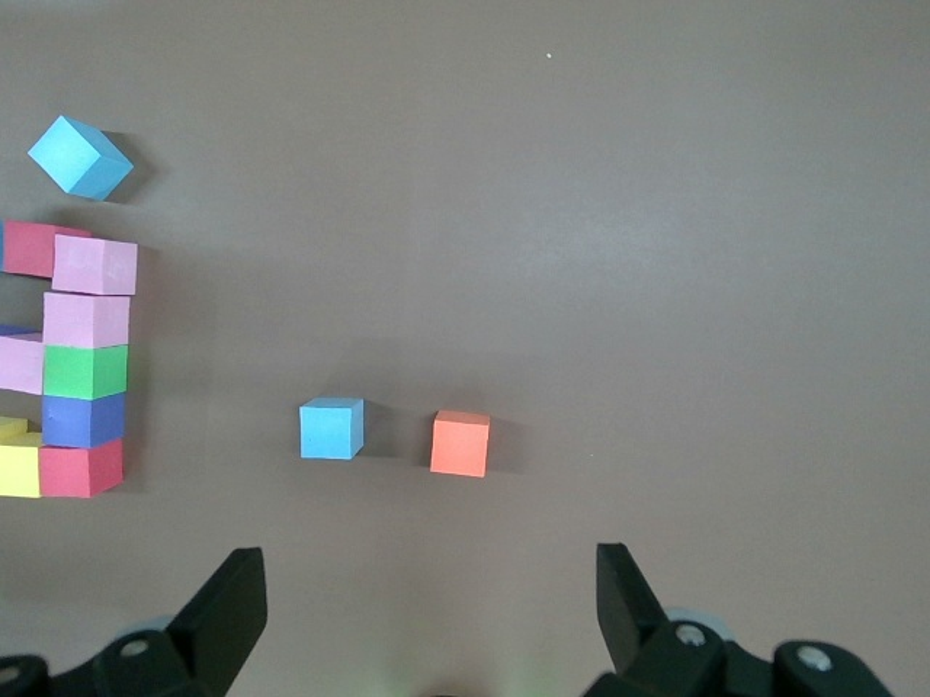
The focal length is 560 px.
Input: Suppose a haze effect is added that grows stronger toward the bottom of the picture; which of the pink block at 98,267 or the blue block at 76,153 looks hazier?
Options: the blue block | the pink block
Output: the pink block
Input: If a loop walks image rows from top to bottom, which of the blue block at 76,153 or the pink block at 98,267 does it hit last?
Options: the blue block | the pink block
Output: the pink block
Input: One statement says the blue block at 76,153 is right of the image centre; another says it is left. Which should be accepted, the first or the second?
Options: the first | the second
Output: the second
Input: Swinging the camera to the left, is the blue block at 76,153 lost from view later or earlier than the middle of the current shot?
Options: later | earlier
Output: later
